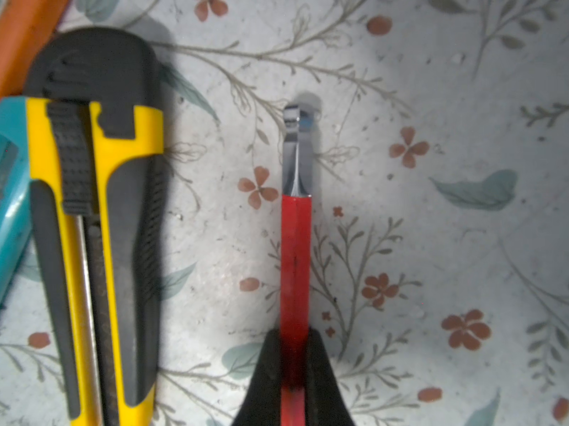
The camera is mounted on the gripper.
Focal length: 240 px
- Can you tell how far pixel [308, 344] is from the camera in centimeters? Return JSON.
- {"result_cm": 8.5}
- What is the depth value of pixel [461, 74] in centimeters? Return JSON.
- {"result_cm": 7.5}
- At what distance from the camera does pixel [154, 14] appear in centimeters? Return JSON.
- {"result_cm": 8.4}
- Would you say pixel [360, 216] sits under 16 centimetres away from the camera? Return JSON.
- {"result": true}
